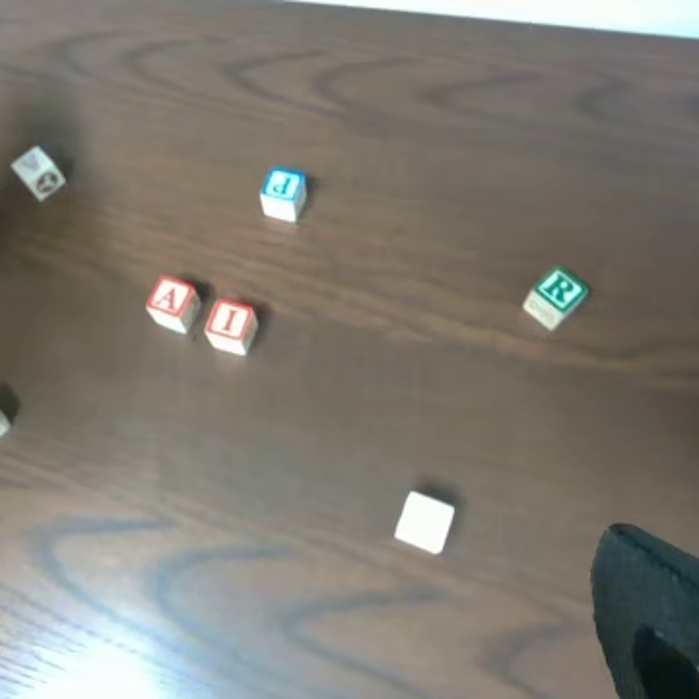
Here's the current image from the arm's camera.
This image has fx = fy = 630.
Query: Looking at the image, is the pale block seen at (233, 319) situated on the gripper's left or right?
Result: left
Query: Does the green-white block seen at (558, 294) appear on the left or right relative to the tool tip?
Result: right
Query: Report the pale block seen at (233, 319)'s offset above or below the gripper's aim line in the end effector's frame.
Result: 11.2 cm down
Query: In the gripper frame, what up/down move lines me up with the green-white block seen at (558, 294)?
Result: 8.7 cm down
